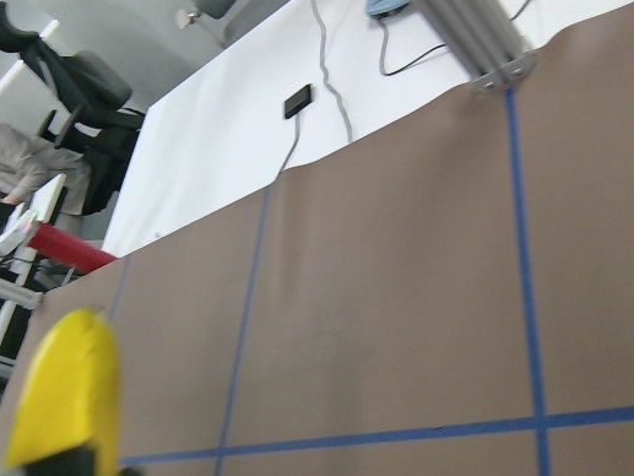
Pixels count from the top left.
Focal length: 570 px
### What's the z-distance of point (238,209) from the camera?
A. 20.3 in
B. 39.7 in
B

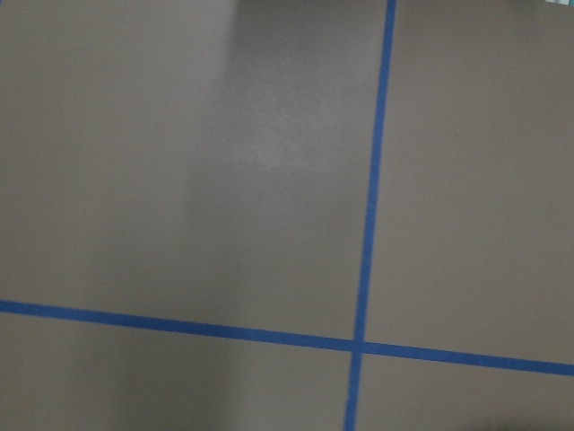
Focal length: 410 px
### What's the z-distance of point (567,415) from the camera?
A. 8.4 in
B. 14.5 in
B

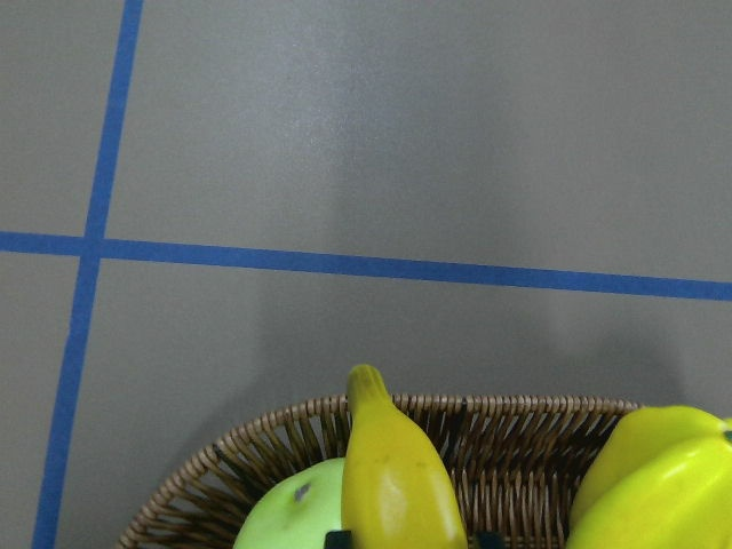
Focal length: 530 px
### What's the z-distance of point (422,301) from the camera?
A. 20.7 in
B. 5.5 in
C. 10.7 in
C

